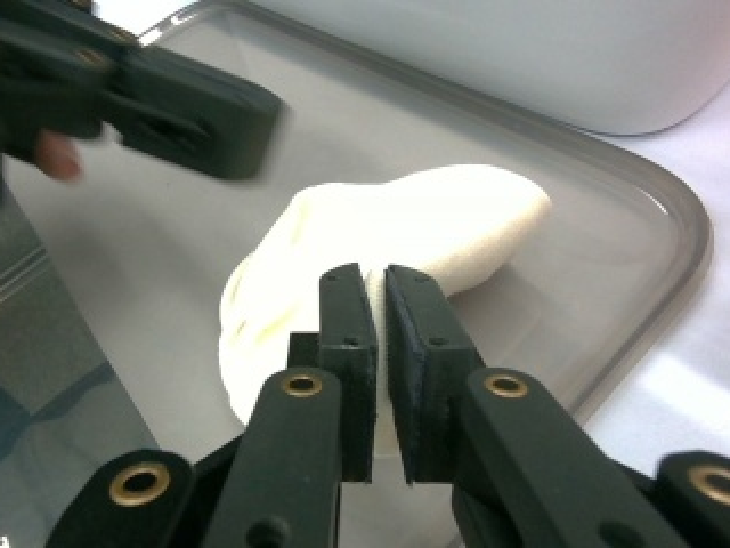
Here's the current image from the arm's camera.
Less than 490 mm from the camera: is that where the point at (220, 30) is? Answer yes or no. Yes.
Estimate the camera's range to the point at (60, 190). 228 mm.
What distance separates the point at (354, 457) from the camera? 75 mm.
Please report the distance between the lens and the point at (658, 272). 150 mm.
The point at (318, 391) or the point at (122, 373): which one is nearer the camera? The point at (318, 391).
Distance of the point at (498, 197) from camera < 150 mm? Answer yes or no. Yes.
how far away is the point at (354, 457) from the point at (498, 197) 66 mm.
Please estimate how far the point at (318, 391) lies from the point at (658, 272). 125 mm.
